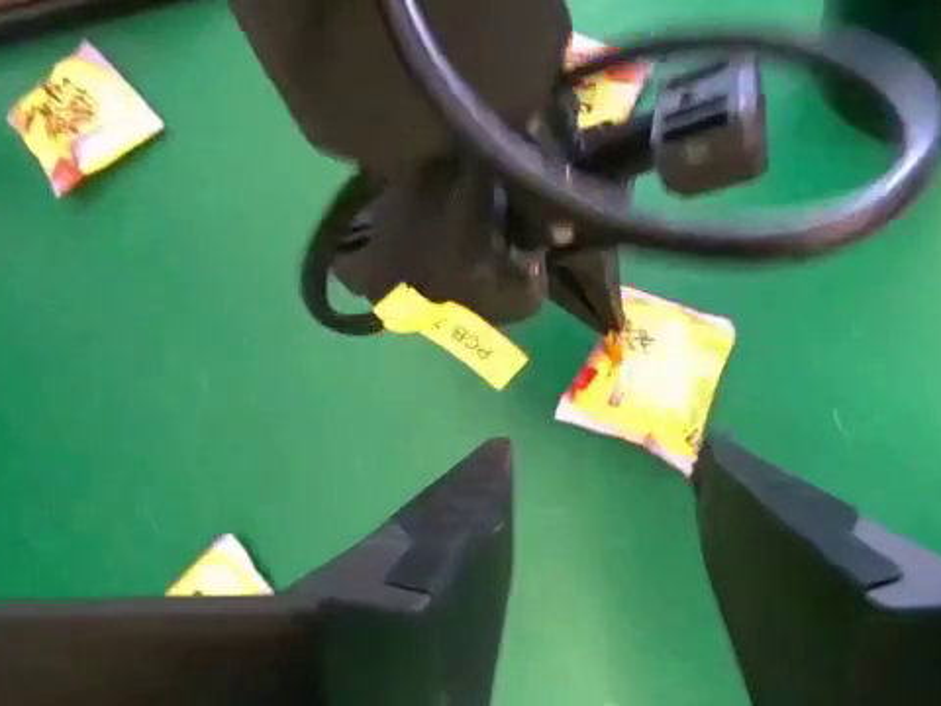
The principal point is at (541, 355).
Compute the position of the yellow candy packet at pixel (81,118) relative to the camera in m. Axis convention: x right, y down, z forward.
(-0.296, -0.148, 0.396)
